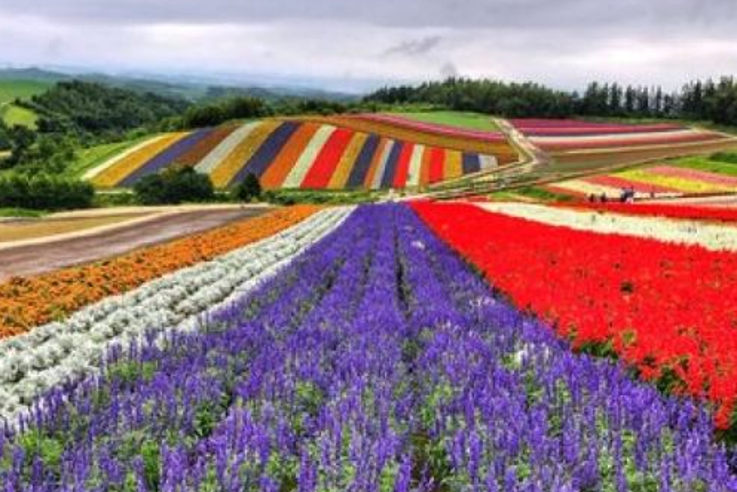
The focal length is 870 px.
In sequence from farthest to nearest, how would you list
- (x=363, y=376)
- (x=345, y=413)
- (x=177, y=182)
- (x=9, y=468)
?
1. (x=177, y=182)
2. (x=363, y=376)
3. (x=345, y=413)
4. (x=9, y=468)

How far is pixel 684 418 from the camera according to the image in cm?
664

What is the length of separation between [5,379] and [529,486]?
7.60 meters

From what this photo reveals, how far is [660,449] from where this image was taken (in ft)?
20.3

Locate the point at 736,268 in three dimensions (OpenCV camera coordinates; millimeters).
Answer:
(6877, 419, 16434)

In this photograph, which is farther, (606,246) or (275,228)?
(275,228)

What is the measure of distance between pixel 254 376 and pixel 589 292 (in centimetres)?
678

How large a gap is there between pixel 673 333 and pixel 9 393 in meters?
7.39

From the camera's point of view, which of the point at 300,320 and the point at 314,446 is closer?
the point at 314,446

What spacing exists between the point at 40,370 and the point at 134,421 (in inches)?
182

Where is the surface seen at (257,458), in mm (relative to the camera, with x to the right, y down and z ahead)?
(-793, 1522, 6166)

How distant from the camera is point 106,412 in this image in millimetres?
7586

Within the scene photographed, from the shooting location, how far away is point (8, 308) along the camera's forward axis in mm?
15691

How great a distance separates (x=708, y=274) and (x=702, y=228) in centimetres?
1270

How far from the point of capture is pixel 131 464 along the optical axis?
20.6 feet

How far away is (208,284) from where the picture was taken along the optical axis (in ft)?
66.4

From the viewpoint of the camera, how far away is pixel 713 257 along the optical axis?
18.1 m

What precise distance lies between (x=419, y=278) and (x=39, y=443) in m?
11.7

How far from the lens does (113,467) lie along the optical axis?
5.94m

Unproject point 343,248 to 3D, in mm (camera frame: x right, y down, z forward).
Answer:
(-741, 91, 26068)

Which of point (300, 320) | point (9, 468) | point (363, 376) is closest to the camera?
point (9, 468)

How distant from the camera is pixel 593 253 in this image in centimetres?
1994
